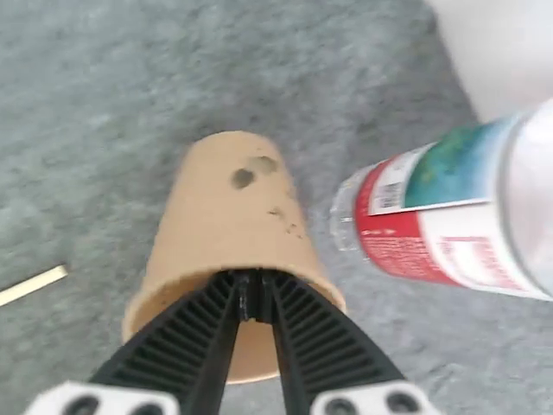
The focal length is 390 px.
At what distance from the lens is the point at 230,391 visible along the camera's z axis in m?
0.205

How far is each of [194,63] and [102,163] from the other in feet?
0.238

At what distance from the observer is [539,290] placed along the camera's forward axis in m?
0.114

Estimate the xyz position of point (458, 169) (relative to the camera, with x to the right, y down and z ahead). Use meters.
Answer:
(0.056, -0.012, 0.127)

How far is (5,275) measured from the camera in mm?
178

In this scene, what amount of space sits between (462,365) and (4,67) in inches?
12.00

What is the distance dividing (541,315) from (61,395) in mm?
299

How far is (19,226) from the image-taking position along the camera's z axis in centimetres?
18.2

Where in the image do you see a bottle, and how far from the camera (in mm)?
(432, 217), 136 mm

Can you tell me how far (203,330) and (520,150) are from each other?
0.326ft

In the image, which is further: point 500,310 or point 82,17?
point 500,310

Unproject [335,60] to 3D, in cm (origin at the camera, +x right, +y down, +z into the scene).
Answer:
(3.1, -8.9, 23.8)

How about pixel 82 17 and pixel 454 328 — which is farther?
pixel 454 328

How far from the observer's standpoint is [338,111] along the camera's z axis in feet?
0.774

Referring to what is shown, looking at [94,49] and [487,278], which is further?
[94,49]

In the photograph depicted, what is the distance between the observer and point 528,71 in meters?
0.225

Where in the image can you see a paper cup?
(234, 217)

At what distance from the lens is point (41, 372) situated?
180 millimetres

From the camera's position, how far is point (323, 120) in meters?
0.233
